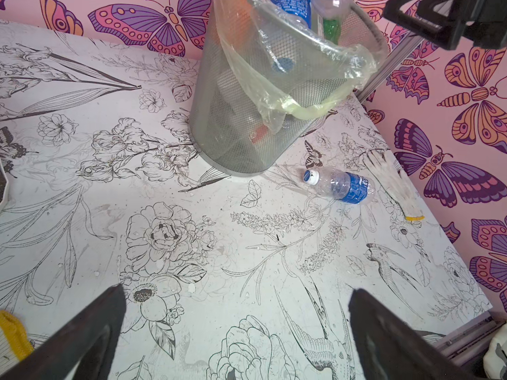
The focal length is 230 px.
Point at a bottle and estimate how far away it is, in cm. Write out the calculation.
Position in the image: (352, 188)
Edges: (335, 198), (342, 171)
Span in the image = √((342 − 335)² + (198 − 171)²) = 28 px
True span ≈ 5.9 cm
Depth = focal length × true span ÷ span in the image = 230 × 5.9 ÷ 28 = 48.5 cm
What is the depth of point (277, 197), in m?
0.483
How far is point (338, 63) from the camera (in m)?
0.246
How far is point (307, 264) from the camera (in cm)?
42.7
